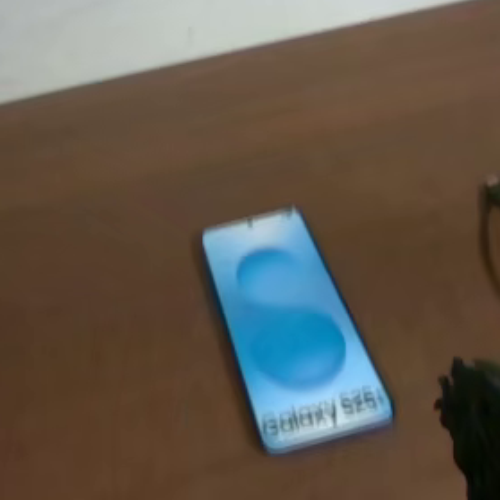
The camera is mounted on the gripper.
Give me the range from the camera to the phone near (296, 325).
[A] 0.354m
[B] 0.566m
[A]
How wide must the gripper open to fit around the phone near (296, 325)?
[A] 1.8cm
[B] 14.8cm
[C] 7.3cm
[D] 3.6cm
[C]
